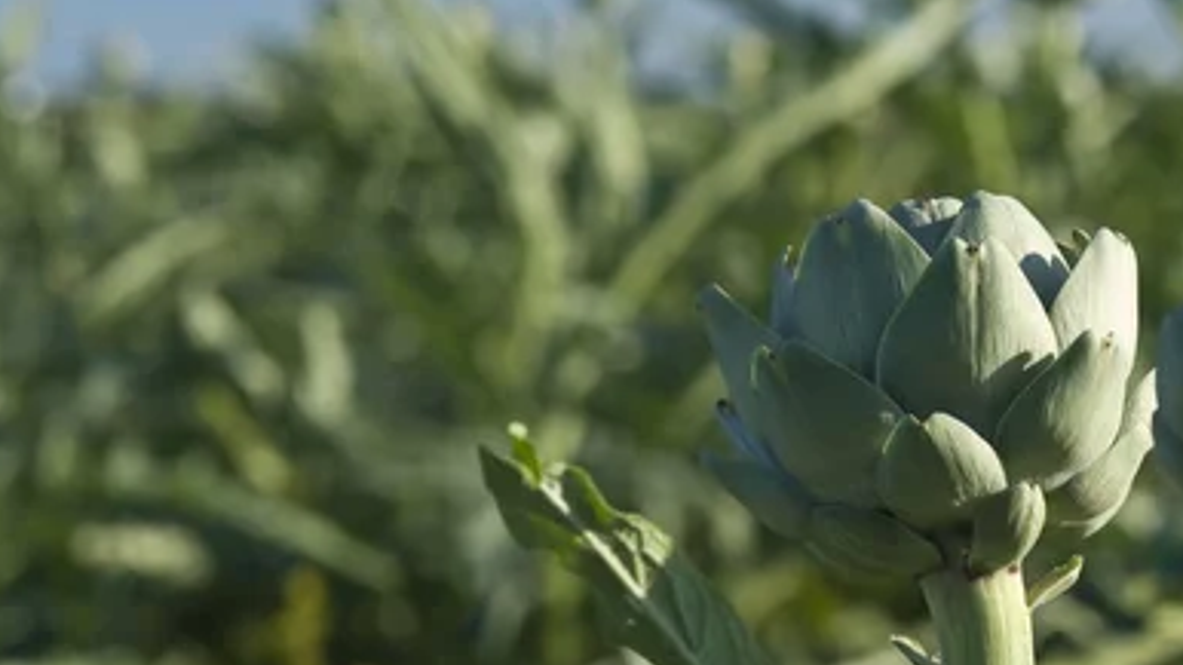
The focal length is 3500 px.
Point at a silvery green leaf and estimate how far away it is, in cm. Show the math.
Pixel: (966, 335)
Edges: (924, 412), (1009, 252)
Apparent size = √((1009 − 924)² + (412 − 252)²) = 181 px
Physical size ≈ 4.1 cm
Distance = focal length × physical size / apparent size = 3500 × 4.1 / 181 = 79.3 cm
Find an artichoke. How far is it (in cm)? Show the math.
Pixel: (936, 387)
Edges: (721, 418), (1132, 360)
Apparent size = √((1132 − 721)² + (418 − 360)²) = 415 px
Physical size ≈ 9.6 cm
Distance = focal length × physical size / apparent size = 3500 × 9.6 / 415 = 81.0 cm
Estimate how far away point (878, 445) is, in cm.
80.4
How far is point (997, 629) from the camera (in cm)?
82.8
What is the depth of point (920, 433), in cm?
79.7
